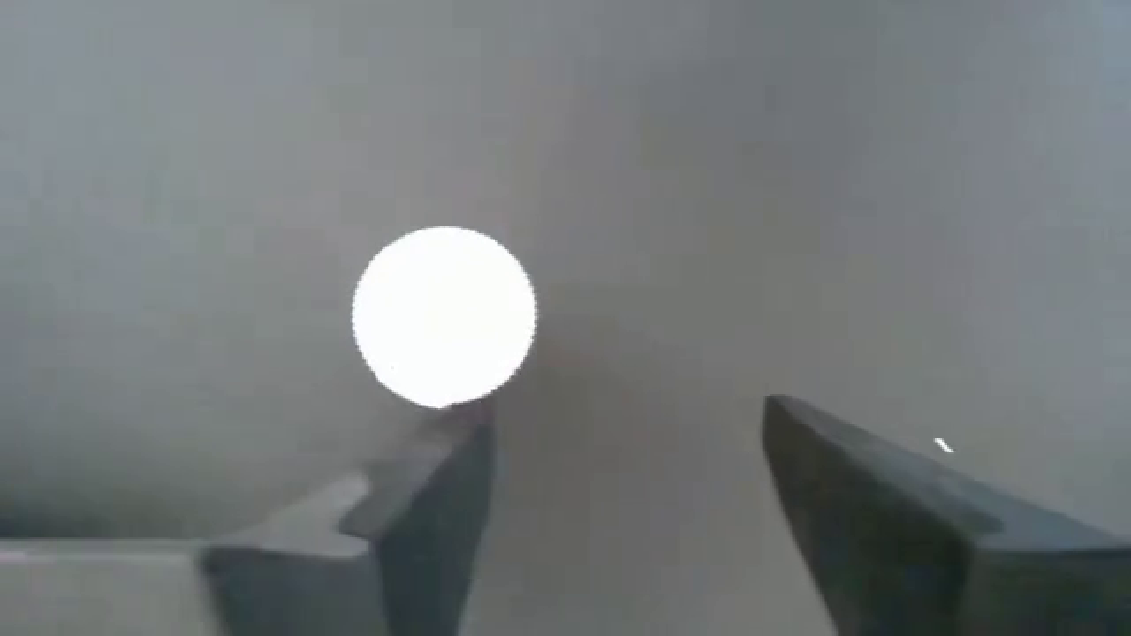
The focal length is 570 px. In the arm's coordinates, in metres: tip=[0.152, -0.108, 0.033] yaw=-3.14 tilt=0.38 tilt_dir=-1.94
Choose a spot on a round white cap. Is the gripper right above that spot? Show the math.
Round white cap: pixel (444, 318)
Spot straight below the gripper: (581, 394)
Offset right in the image ~ -0.033 m
Offset up in the image ~ 0.020 m
Image right, in the arm's axes = (cos(yaw), sin(yaw)) = (cos(-3.14), sin(-3.14)) = (-1.000, -0.002)
Image up, in the arm's axes = (-sin(yaw), cos(yaw)) = (0.002, -1.000)
Move = offset right * image right + offset up * image up = -0.033 * (-1.000, -0.002) + 0.020 * (0.002, -1.000) = (0.033, -0.020) m
New position = tip + move = (0.152, -0.108) + (0.033, -0.020) = (0.185, -0.128) m
Length of the move = sqrt(0.033**2 + (-0.020)**2) = 0.039 m
Lined up (within 0.02 m)? 0.039 >= 0.02, so no
